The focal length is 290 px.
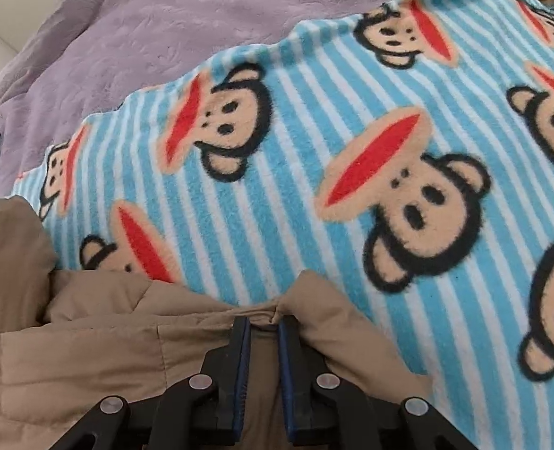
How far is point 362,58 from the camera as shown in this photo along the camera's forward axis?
150mm

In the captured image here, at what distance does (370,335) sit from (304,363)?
0.080 feet

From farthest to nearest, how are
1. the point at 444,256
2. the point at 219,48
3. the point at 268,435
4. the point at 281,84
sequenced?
the point at 219,48 → the point at 281,84 → the point at 444,256 → the point at 268,435

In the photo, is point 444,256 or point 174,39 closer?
point 444,256

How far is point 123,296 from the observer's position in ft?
0.417

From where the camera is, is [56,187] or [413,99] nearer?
[413,99]

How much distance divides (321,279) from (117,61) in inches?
11.91

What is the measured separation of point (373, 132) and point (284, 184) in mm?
51

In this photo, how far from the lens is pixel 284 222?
0.411ft

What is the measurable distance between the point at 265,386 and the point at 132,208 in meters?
0.119

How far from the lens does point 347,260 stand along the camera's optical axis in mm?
113

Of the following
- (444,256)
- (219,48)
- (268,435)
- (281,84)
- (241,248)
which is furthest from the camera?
(219,48)

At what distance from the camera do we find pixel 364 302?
0.106m

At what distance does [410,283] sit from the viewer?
103 millimetres

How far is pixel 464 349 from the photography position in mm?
87

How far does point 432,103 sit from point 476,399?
5.51 inches

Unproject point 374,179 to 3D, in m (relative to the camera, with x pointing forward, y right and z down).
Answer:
(0.122, 0.043, -0.021)

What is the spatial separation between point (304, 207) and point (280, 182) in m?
0.017

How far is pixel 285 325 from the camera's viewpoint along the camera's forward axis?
98 millimetres

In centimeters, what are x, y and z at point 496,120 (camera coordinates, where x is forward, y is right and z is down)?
(11.4, 11.6, -5.9)

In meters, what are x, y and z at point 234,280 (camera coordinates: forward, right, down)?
(0.122, -0.018, 0.024)

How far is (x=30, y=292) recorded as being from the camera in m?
0.117

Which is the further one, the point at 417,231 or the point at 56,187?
the point at 56,187
